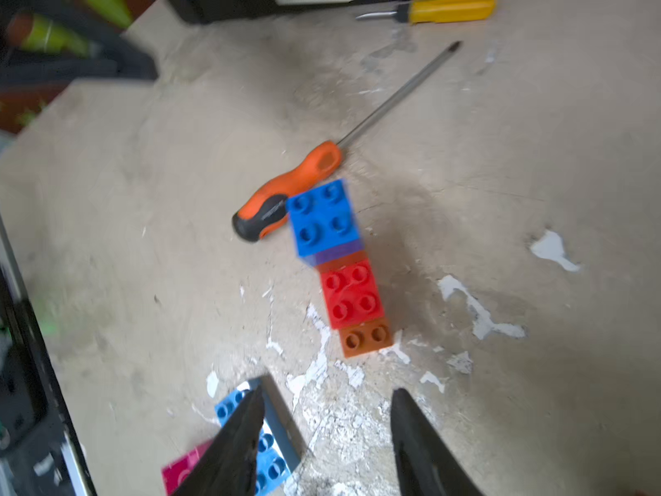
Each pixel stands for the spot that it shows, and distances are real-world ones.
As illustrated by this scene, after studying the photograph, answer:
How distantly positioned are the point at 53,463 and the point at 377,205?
35.1cm

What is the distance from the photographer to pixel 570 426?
171mm

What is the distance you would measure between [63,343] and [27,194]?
0.209 m

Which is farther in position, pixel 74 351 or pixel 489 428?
pixel 74 351

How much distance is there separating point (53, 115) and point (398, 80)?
465 mm

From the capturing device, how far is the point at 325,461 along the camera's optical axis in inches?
7.65

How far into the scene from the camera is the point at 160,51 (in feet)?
1.182

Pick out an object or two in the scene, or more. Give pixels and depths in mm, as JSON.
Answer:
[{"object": "stacked lego bricks", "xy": [341, 258], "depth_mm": 152}]

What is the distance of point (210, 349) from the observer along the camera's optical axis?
235mm

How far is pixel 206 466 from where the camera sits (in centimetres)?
6.3

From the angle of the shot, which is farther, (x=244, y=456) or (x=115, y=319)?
(x=115, y=319)

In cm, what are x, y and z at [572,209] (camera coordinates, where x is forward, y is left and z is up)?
(20.3, -17.3, 2.6)

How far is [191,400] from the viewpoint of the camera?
227 millimetres

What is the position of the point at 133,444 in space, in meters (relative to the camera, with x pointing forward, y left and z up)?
(0.228, 0.164, -0.153)

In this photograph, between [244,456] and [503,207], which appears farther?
[503,207]

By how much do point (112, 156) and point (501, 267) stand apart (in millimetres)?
420

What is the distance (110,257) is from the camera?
0.287 meters

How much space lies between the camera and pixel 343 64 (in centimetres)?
28.5
